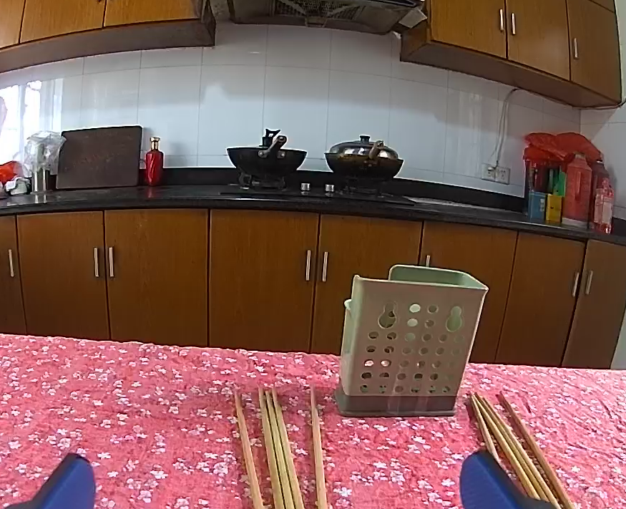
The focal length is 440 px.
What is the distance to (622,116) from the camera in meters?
1.744

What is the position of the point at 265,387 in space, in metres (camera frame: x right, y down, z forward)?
(-0.050, 0.140, 0.449)

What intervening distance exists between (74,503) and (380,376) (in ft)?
1.139

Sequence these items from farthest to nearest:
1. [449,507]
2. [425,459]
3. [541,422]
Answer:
[541,422] > [425,459] > [449,507]

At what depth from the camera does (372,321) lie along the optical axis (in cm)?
38.5

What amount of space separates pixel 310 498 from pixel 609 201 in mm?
1998

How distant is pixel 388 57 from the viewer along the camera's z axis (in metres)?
1.943

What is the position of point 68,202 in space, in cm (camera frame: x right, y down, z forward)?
(-84.2, -21.2, 136.6)

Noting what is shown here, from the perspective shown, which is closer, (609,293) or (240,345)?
(240,345)

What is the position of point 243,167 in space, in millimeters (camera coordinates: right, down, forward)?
(-259, -340, 1657)

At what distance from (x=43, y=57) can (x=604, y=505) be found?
234.8 centimetres

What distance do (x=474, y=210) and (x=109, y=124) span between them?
1.645m

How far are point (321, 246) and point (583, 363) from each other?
4.434 ft

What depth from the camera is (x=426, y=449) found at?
356 millimetres

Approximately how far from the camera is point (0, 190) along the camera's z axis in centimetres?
167.7

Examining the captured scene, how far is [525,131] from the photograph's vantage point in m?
2.071

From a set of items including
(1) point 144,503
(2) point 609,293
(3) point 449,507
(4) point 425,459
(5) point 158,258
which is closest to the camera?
(1) point 144,503

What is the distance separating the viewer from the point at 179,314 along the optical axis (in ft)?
4.847

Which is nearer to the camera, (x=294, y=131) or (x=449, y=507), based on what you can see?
(x=449, y=507)

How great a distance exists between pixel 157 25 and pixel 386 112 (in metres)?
1.082

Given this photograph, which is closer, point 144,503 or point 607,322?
point 144,503

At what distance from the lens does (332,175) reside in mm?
1756

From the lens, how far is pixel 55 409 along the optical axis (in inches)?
13.93
